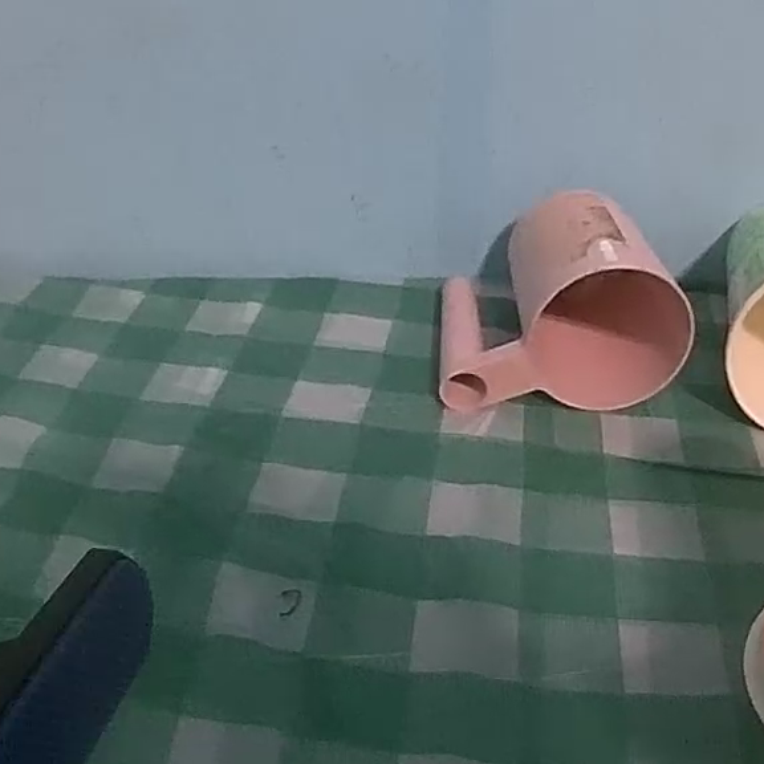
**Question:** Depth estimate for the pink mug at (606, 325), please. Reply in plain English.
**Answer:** The estimated depth of the pink mug at (606, 325) from the camera is 388 millimeters.

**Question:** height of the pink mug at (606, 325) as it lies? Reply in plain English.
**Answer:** The pink mug at (606, 325) rises 70 millimeters from the tabletop.

